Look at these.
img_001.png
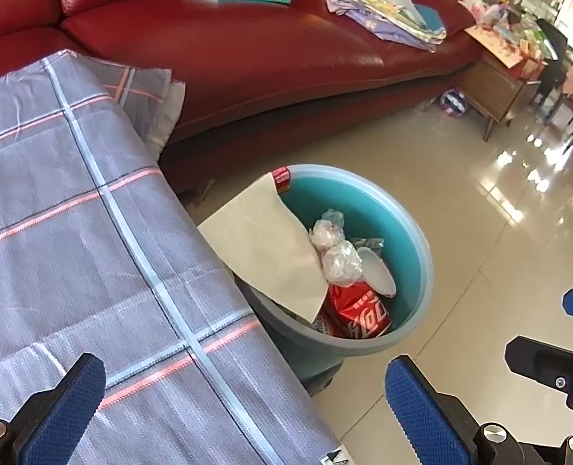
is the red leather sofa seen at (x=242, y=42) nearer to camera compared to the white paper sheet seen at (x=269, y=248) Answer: No.
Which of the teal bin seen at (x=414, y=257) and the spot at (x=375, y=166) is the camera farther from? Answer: spot at (x=375, y=166)
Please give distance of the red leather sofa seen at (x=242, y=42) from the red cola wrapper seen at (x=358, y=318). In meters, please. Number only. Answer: 0.606
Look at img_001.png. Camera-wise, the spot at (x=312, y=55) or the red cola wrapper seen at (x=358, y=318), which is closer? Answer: red cola wrapper seen at (x=358, y=318)
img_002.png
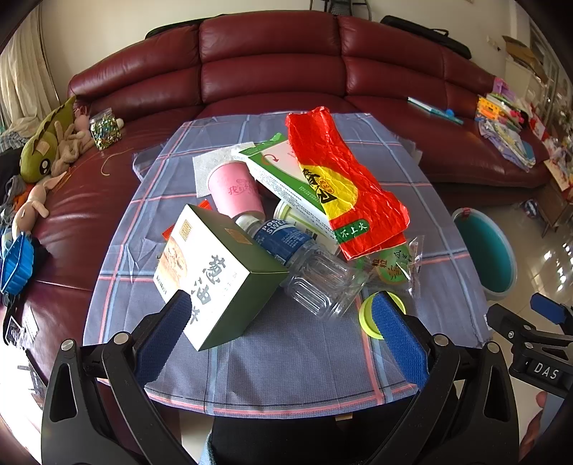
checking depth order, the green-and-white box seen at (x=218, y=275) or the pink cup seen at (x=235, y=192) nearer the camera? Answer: green-and-white box
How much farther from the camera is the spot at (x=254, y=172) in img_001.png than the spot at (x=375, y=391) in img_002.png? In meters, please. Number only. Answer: 0.847
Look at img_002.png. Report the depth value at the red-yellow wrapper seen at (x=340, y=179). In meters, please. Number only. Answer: 0.218
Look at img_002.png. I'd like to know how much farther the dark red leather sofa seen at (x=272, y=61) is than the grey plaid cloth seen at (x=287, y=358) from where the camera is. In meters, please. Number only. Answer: 0.615
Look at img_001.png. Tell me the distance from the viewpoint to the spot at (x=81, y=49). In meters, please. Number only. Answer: 0.587
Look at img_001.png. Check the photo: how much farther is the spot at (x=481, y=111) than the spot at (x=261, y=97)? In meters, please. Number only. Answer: 0.982
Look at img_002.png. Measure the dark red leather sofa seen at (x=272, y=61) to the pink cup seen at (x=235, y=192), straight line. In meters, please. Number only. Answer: 0.938
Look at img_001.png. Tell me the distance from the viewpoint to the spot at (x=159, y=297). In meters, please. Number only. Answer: 0.224
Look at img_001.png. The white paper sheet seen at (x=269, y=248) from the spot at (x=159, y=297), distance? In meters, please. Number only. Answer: 0.139
